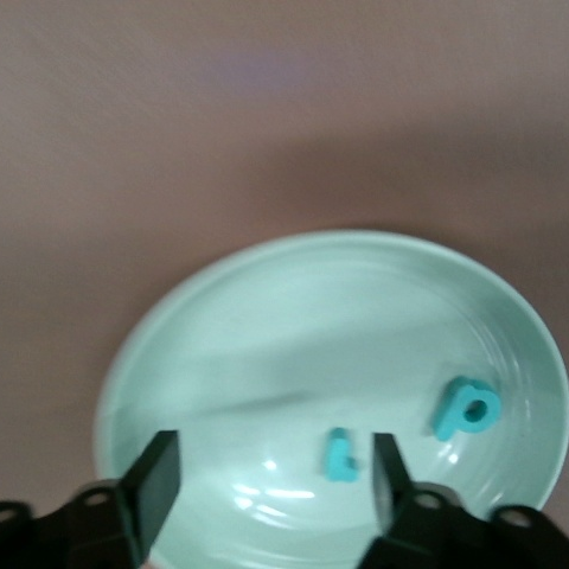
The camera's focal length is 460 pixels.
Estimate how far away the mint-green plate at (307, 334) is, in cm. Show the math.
Physical span: about 18.8 cm
Edges: (99, 472), (545, 329)
Span in pixels = sqrt((545 - 99)^2 + (472 - 329)^2) = 468 px
Distance from the camera = focal length * physical span / span in pixels = 460 * 18.8 / 468 = 18.5 cm
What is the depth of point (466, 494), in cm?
22.5
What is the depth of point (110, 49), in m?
0.159
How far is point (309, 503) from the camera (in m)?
0.228
